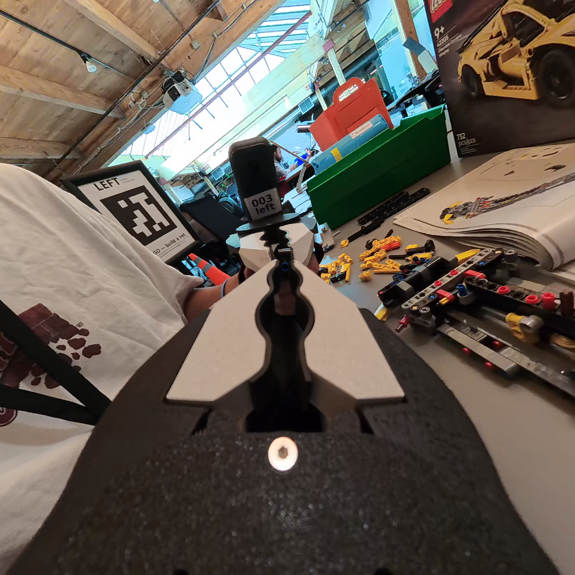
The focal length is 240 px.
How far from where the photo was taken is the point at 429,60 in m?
2.670

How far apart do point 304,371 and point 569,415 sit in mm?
149

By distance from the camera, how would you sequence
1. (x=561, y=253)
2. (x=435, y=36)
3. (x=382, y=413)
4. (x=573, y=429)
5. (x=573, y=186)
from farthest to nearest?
(x=435, y=36) → (x=573, y=186) → (x=561, y=253) → (x=573, y=429) → (x=382, y=413)

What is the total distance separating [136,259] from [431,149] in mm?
568

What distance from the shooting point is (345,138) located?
114.3cm

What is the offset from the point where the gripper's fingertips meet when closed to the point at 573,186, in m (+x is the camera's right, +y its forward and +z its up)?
(0.232, 0.043, 0.067)

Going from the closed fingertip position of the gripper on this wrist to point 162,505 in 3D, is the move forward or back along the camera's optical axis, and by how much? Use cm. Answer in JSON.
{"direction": "back", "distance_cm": 10.9}

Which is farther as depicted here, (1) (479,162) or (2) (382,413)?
(1) (479,162)

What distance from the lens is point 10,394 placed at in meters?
0.180

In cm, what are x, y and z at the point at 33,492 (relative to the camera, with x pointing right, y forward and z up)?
(-17.4, 16.6, -14.1)

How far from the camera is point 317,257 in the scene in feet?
0.818

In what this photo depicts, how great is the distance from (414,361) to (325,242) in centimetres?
42.9

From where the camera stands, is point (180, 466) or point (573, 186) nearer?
point (180, 466)

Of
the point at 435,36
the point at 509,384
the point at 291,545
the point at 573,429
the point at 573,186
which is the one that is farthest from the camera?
the point at 435,36

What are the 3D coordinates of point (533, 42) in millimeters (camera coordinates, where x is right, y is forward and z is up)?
(295, 289, 294)

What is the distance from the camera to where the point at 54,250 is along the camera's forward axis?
0.868ft

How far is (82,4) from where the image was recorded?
246.6cm

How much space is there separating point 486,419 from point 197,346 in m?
0.165

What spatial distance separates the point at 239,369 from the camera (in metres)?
0.071

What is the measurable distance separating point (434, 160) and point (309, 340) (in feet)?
1.814

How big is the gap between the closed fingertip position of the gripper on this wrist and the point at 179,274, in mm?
348

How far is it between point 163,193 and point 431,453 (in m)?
0.920

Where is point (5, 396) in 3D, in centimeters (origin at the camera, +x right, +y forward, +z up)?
(-20.8, 17.8, -8.0)

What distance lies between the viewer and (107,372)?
254 mm

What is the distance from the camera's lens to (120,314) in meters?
0.289

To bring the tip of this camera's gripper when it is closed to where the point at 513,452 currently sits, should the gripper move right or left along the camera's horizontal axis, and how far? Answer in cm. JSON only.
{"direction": "right", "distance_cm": 11.5}

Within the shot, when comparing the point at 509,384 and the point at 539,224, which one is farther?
the point at 539,224
